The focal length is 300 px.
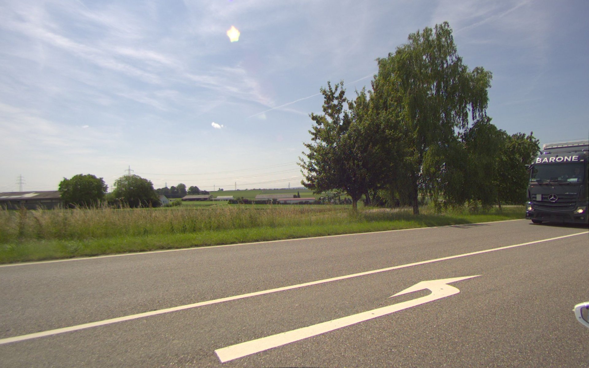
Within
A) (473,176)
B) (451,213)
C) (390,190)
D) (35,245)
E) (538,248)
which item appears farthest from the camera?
(390,190)

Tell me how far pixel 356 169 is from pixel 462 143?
13815 mm

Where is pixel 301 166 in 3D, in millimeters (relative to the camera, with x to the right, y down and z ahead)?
(299, -1139, 18011)

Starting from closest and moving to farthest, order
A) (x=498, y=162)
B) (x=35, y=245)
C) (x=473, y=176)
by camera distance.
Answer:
(x=35, y=245), (x=473, y=176), (x=498, y=162)

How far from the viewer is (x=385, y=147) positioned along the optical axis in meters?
17.0

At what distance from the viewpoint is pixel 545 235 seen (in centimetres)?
1001

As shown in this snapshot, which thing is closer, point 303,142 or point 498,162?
point 303,142

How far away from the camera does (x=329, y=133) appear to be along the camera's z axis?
17021 millimetres

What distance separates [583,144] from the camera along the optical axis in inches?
621

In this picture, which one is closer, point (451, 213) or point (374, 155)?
point (374, 155)

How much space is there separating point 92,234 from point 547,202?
62.7 ft

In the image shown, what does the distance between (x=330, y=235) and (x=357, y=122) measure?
9.09 m

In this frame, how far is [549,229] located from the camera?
1177 centimetres

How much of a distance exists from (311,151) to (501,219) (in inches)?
411

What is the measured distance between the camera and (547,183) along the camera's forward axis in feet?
48.4

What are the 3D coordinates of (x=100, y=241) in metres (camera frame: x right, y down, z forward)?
(-4.90, 1.32, 7.53)

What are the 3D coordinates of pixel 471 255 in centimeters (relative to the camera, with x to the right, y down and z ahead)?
(399, 151, 687)

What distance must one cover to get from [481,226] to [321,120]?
11.1 m

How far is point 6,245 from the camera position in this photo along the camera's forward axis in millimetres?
6656

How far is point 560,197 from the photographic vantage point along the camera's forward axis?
1434cm

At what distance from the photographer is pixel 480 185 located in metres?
22.7

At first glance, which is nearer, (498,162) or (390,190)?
(390,190)

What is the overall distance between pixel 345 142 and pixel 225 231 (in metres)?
9.81
